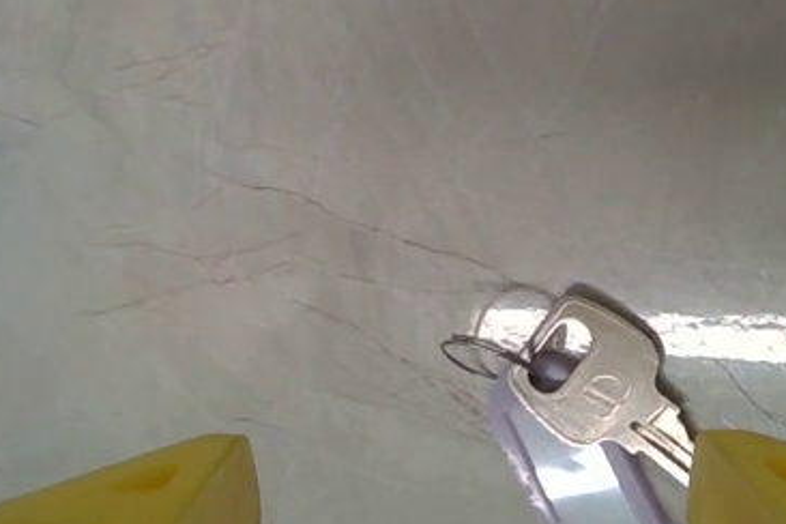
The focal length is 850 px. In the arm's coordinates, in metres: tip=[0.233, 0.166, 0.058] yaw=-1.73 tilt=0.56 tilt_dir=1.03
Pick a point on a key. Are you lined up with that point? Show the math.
Key: at (610, 400)
Going straight down, the gripper lands at: (625, 306)
Offset right in the picture: about -0.001 m
Offset up in the picture: about -0.017 m
Picture right, in the arm's axes = (cos(yaw), sin(yaw)) = (cos(-1.73), sin(-1.73)) = (-0.159, -0.987)
Picture up, in the arm's axes = (-sin(yaw), cos(yaw)) = (0.987, -0.159)
Move = offset right * picture right + offset up * picture up = -0.001 * (-0.159, -0.987) + (-0.017) * (0.987, -0.159) = (-0.017, 0.004) m
Target = tip + move = (0.233, 0.166) + (-0.017, 0.004) = (0.216, 0.170) m
Distance to move = sqrt((-0.017)^2 + 0.004^2) = 0.017 m
Lined up (within 0.02 m)? 0.017 < 0.02, so yes
